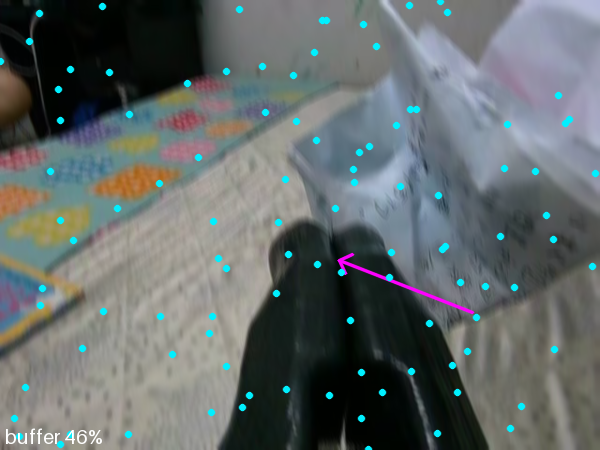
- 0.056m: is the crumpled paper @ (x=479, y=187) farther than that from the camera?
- yes
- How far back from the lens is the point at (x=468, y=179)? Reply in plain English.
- Roughly 0.092m from the viewpoint.
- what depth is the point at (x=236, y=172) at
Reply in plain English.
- Close to 0.778m.
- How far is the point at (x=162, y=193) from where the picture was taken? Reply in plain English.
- Depth: 0.705m.
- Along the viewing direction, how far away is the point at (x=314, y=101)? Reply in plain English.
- Around 1.209m.
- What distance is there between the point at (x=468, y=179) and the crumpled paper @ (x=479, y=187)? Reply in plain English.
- About 0.005m.
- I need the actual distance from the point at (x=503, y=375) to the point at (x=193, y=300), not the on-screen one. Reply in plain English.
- Best guess: 0.337m.
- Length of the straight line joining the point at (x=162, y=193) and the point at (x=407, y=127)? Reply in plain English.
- 0.653m
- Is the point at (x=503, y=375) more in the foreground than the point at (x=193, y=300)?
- yes
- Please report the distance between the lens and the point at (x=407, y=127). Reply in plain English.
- Maybe 0.121m.
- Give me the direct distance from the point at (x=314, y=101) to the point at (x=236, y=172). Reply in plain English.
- Just about 0.544m.
